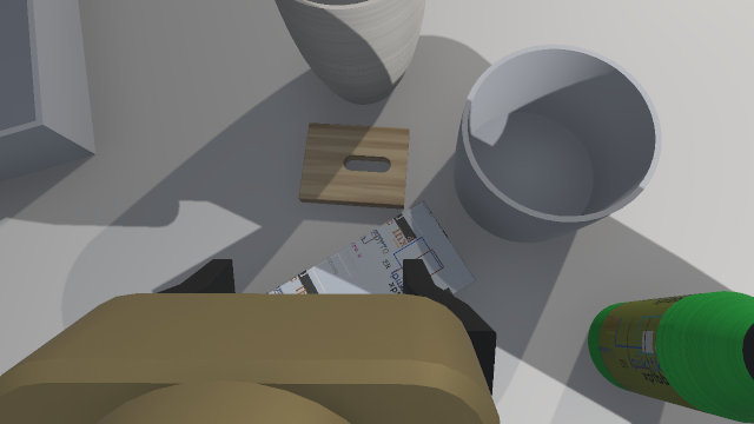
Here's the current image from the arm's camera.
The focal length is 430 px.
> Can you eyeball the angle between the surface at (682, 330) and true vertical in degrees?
27 degrees
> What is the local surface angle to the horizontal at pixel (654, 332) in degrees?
89 degrees
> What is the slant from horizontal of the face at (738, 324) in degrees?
63 degrees
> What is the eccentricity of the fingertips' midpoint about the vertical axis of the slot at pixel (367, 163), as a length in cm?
8.9 centimeters
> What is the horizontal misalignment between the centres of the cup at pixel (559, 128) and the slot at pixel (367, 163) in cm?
10.1 centimeters
